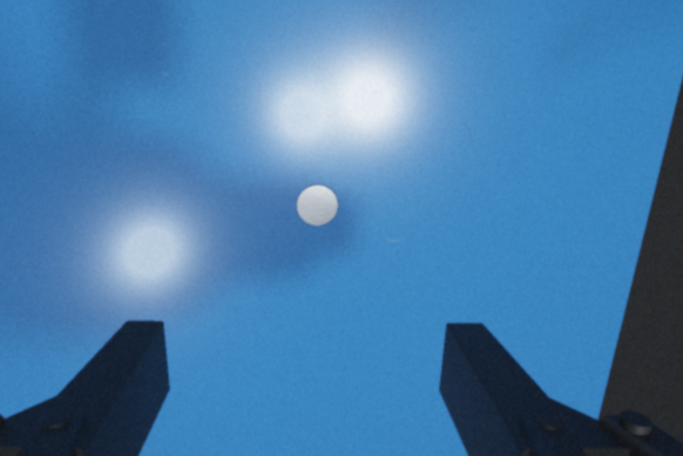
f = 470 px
Operator: lateral offset of the coin from the gripper fingers? [mm] Just the number. Count right as positive.
Robot: 7
Operator: how much left or right till im lined up with the point at (475,268)
[mm] Just the number. Positive means right.
Robot: 109
Operator: How do I get my jaws over to the point at (601,146)? Need all three directions. [mm] Just the number. Count right and up and forward as positive.
Robot: 175, 36, 176
Operator: how far do I still have to push forward to be even with the coin
[mm] Just the number.
Robot: 172
Operator: How much approach distance remains between the fingertips and the point at (475,268)? [mm] Just the number.
Robot: 177
